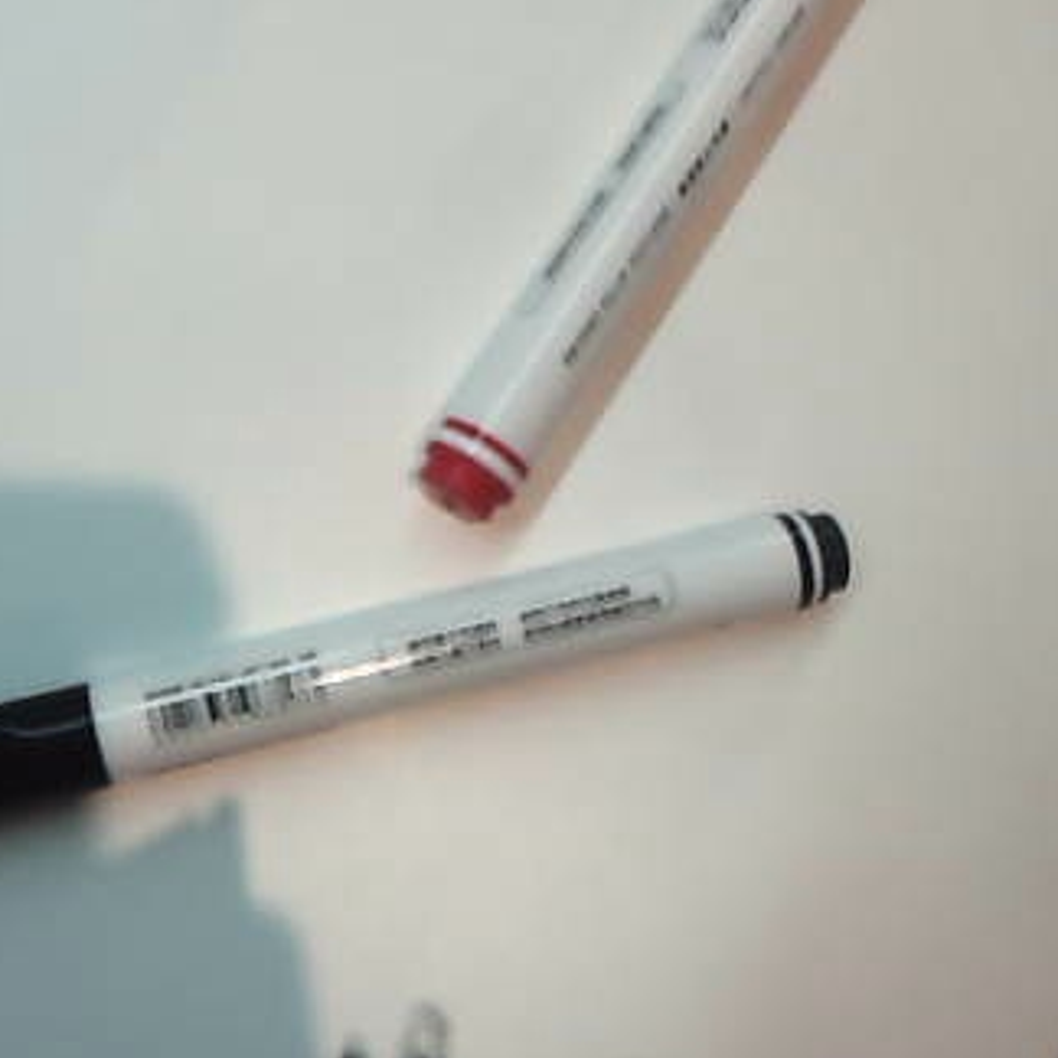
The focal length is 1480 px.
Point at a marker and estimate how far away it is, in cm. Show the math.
Position in the image: (511, 403)
Edges: (661, 91), (735, 138)
Apparent span = sqrt((735 - 661)**2 + (138 - 91)**2) = 88 px
True span ~ 1.4 cm
Distance from the camera = focal length * true span / apparent span = 1480 * 1.4 / 88 = 23.5 cm
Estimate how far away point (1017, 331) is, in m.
0.249
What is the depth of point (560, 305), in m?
0.219
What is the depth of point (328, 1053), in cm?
21.5
